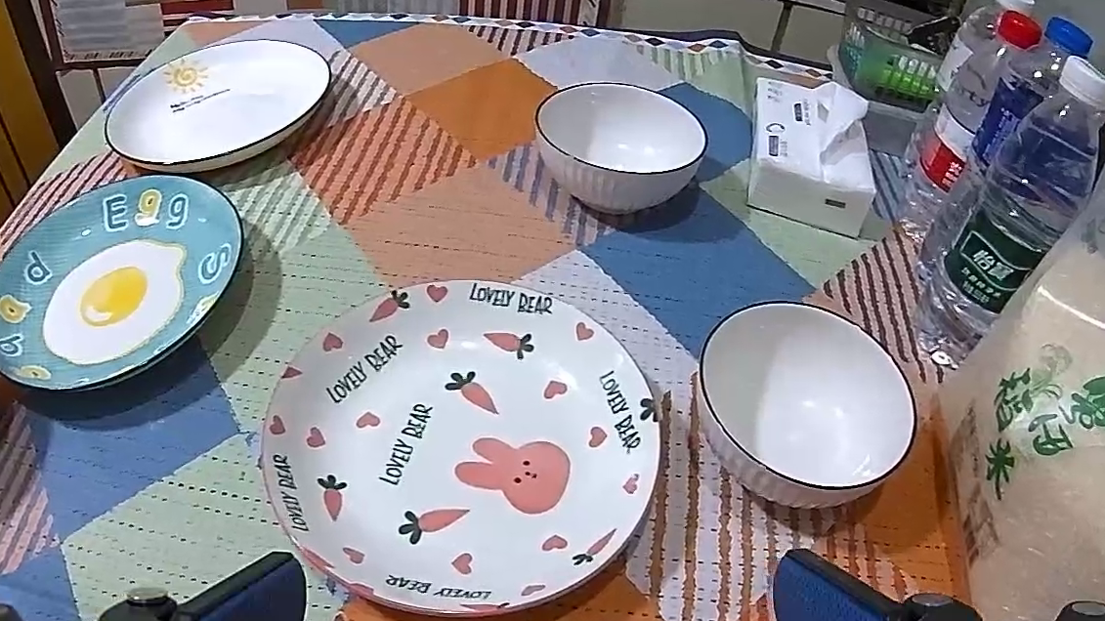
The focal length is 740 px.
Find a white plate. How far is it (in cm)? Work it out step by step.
Location: (460, 446)
Edge pixels: (264, 476), (656, 420)
Apparent size = sqrt((656 - 264)^2 + (476 - 420)^2) = 396 px
Actual size ≈ 19.3 cm
Distance from the camera = focal length * actual size / apparent size = 740 * 19.3 / 396 = 36.1 cm
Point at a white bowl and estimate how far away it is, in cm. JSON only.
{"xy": [808, 410], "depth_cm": 38.5}
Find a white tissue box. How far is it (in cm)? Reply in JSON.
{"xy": [791, 182], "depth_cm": 48.0}
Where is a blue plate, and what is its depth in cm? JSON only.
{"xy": [118, 274], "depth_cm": 44.3}
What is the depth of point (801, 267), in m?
0.479
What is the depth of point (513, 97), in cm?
58.6
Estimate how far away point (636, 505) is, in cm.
33.3
